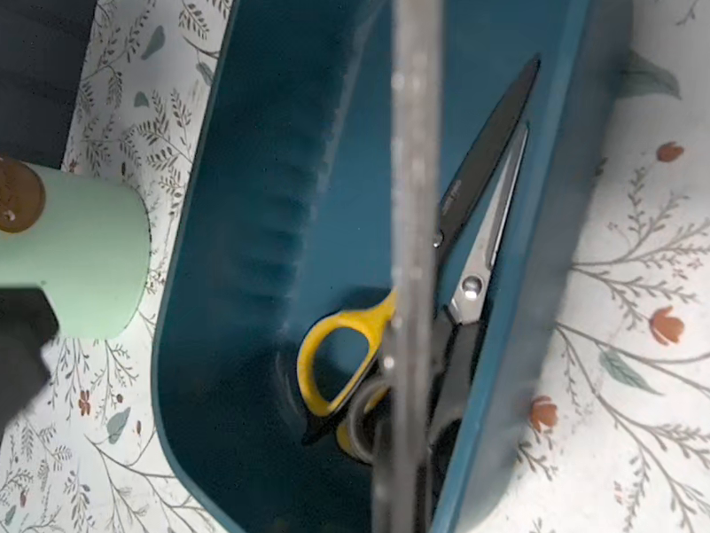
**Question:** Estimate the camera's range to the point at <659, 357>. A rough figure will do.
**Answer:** Approximately 7 inches.

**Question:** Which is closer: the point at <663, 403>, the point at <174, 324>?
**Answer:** The point at <663, 403> is closest.

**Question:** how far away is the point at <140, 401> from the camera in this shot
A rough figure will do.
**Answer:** It's about 16 inches away.

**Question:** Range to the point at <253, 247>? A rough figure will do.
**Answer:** It's 11 inches away.

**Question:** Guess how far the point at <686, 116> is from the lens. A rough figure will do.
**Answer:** It's roughly 8 inches from the lens.

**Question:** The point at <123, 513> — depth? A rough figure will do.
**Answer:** Maybe 16 inches.

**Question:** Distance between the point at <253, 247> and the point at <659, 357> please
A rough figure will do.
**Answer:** They're about 7 inches apart.

